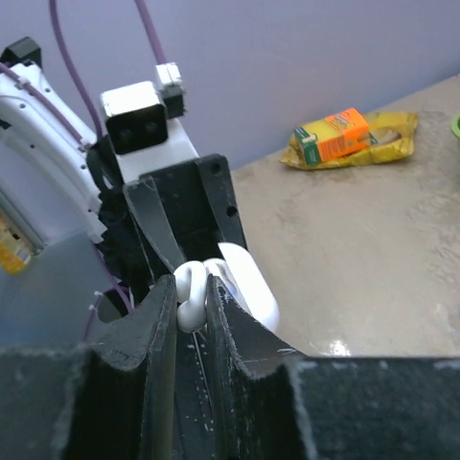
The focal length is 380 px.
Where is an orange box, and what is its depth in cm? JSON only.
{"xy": [336, 136], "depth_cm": 66.2}
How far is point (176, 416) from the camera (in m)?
0.46
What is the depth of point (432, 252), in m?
0.50
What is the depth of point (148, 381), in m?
0.06
